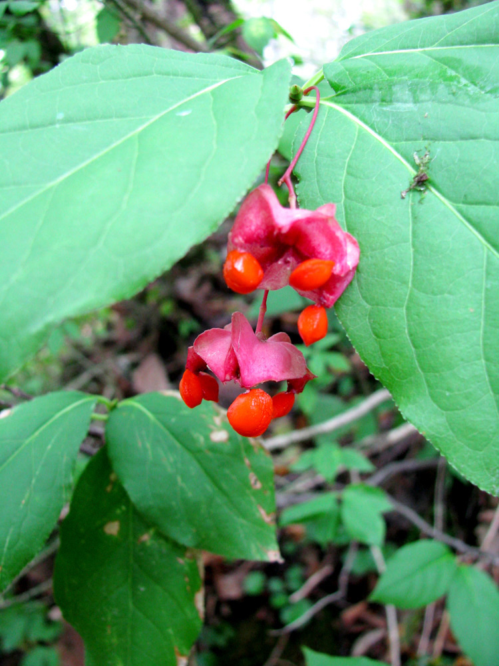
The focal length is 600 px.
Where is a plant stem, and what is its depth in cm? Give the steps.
Pixel: (329, 423)
Endpoints: (266, 448), (390, 396)
Size in the image = sqrt((390 - 266)**2 + (448 - 396)**2) = 134 px
Actual size ~ 5.7 cm
Distance = focal length * actual size / size in the image = 600 * 5.7 / 134 = 25.5 cm
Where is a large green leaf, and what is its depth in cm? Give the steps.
Pixel: (195, 475)
Endpoints: (116, 407), (277, 550)
Size in the image = sqrt((277 - 116)**2 + (550 - 407)**2) = 215 px
Actual size ~ 4.8 cm
Distance = focal length * actual size / size in the image = 600 * 4.8 / 215 = 13.4 cm
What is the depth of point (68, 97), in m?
0.098
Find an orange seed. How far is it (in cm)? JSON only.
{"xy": [251, 413], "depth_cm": 9.6}
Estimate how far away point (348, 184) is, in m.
0.100
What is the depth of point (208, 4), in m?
0.257
